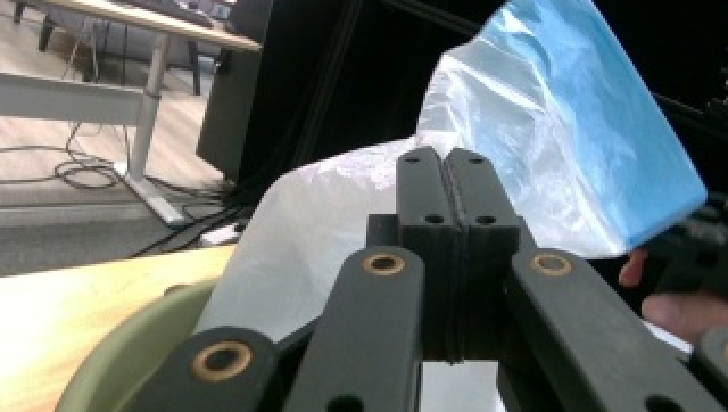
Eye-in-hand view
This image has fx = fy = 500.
From where the picture was taken, pixel column 164, row 108 is about 3.16 m away.
Pixel column 98, row 142 lies at roughly 2.36 m from the camera.
Along the camera's viewing axis, pixel column 153, row 80 is 1.94 m out.
The scene depth at pixel column 21, row 378 is 0.40 m.
Taking depth into account, pixel column 21, row 378 and pixel column 335, row 30 are 1.38 m apart.
The distance between the lens and pixel column 228, row 5 is 1.87 m.
